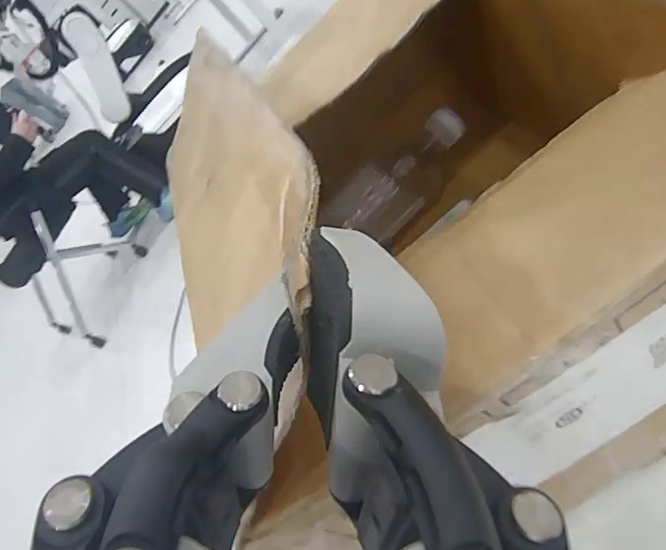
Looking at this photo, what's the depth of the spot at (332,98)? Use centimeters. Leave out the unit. 26
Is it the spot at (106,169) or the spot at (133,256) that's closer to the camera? spot at (106,169)
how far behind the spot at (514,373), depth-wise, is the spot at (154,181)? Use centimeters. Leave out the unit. 192
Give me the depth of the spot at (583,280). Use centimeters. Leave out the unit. 14
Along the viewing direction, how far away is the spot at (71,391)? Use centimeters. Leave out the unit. 196
